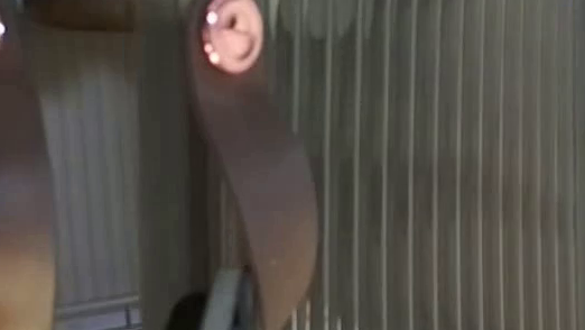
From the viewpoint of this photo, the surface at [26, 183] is 173 mm away.
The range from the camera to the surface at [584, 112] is 285 mm.
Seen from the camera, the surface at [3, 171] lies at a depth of 171 mm.
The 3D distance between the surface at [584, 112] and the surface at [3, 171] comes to 199 mm.
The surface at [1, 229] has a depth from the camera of 171 mm.
